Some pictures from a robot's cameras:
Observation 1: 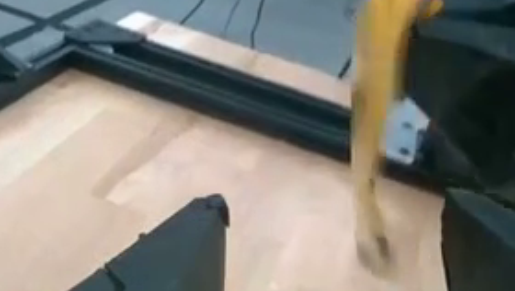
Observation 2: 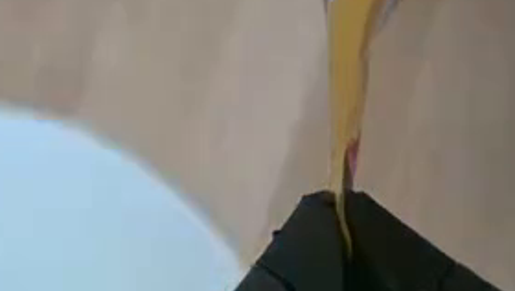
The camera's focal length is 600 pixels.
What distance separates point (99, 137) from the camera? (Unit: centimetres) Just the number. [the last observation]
29.7
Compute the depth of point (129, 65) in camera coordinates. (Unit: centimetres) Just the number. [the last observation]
29.7
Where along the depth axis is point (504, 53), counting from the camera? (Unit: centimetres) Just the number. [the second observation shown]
27.9
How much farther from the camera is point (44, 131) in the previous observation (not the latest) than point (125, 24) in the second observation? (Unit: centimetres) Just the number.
17.0
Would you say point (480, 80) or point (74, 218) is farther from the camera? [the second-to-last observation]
point (74, 218)
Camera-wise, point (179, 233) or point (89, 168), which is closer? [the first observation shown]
point (179, 233)
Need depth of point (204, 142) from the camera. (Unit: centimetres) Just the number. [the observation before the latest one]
50.4
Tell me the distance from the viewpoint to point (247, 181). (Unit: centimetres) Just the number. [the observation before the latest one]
47.1
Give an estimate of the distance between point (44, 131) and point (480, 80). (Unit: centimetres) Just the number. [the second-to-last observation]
37.7
